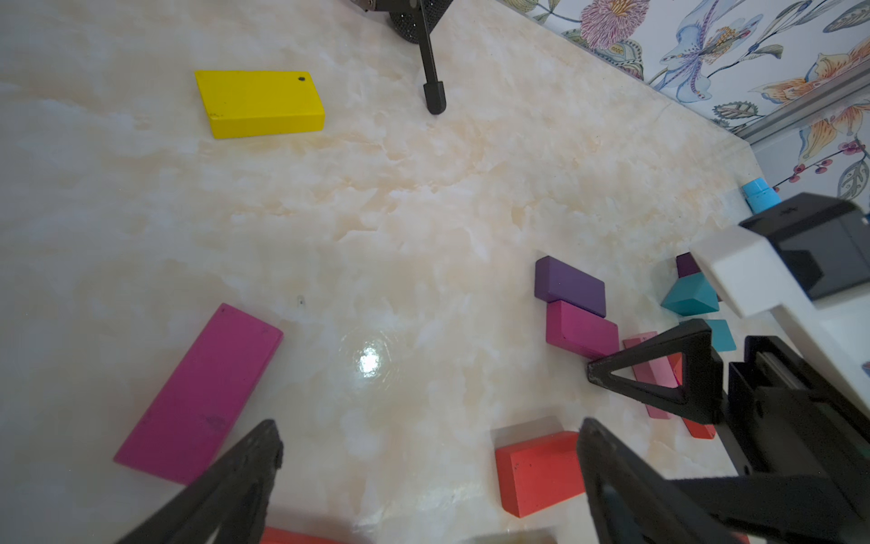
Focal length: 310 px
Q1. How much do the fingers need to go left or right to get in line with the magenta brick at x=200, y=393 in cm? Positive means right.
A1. -9.3

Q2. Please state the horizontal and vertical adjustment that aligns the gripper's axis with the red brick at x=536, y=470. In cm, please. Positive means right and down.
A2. (5.9, 8.7)

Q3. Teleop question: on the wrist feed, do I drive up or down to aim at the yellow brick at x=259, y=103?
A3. up

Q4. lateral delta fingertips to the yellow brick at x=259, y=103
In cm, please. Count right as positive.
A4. -9.4

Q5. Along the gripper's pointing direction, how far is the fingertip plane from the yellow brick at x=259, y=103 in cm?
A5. 12.5

